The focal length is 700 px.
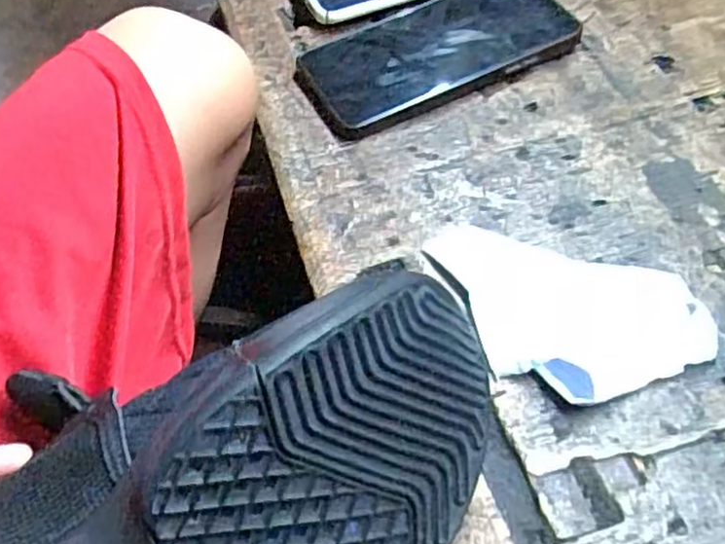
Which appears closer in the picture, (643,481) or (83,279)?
(643,481)

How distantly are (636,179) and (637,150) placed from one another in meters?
0.024

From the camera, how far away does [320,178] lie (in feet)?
1.299

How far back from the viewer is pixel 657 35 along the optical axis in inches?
18.02

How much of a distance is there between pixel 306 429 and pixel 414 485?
0.049m

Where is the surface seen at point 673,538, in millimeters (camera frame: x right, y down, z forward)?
(121, 104, 283)

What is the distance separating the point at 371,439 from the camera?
249 mm

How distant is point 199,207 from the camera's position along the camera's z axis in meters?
0.432

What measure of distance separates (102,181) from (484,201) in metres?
0.199

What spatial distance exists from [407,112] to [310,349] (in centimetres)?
22.3

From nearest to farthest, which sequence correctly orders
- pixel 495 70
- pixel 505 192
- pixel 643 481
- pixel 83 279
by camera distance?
pixel 643 481 → pixel 83 279 → pixel 505 192 → pixel 495 70

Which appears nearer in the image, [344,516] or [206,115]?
[344,516]

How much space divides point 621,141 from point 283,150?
0.196m

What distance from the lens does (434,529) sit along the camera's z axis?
260 millimetres

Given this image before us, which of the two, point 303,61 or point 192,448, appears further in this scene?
point 303,61

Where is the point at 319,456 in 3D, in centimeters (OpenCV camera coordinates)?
(-1.5, 6.2, 23.8)

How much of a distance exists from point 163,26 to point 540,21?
236 millimetres

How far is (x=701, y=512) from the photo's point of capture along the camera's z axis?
289 mm

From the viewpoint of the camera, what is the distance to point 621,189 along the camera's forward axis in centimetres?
38.3

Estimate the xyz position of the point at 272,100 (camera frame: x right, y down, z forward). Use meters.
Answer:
(-0.056, -0.107, 0.430)

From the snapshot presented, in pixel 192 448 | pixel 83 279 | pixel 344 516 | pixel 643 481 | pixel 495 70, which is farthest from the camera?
pixel 495 70

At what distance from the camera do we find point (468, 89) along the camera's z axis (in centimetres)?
42.5

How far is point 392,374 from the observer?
25.3 cm
